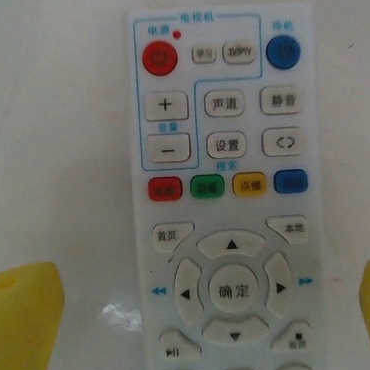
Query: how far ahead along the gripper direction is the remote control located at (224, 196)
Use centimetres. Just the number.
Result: 0.8
